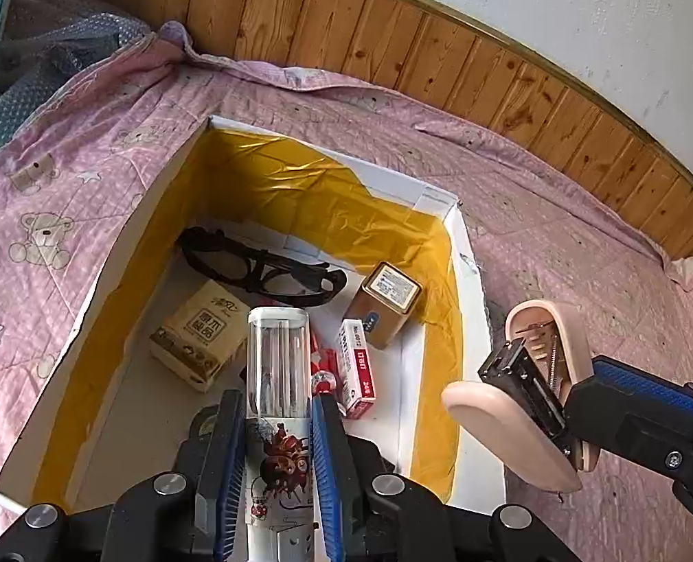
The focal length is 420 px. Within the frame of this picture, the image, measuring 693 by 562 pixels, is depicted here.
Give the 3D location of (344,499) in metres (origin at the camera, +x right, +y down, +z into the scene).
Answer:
(0.001, 0.044, 0.077)

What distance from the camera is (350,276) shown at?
0.416 metres

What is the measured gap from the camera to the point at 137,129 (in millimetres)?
442

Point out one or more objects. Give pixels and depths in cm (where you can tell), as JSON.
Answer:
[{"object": "clear-topped white tube", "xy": [278, 379]}, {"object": "brown tin", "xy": [388, 293], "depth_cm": 34.7}, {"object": "white cardboard box", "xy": [477, 310], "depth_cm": 26.9}, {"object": "red-and-white carton", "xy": [358, 368], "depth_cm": 30.4}, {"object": "tan packet", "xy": [199, 341], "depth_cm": 28.4}, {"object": "pink stapler", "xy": [525, 399], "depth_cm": 11.0}]

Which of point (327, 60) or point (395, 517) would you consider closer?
point (395, 517)

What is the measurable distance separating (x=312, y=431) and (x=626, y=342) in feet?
2.033

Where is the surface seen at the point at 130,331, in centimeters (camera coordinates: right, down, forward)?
(-14.9, 3.5, 26.5)

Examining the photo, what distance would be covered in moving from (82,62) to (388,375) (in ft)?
1.873

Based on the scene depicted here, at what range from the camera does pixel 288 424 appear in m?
0.115

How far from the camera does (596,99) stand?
620mm

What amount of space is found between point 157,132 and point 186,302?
0.832ft

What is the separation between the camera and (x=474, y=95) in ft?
2.142

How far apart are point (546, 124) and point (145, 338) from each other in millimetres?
727

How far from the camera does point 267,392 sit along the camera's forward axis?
0.118 meters

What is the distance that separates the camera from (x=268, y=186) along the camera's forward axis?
0.356 m

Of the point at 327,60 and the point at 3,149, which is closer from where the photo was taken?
the point at 3,149

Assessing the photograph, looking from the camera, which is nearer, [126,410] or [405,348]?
[126,410]

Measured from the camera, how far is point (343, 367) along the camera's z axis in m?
0.320
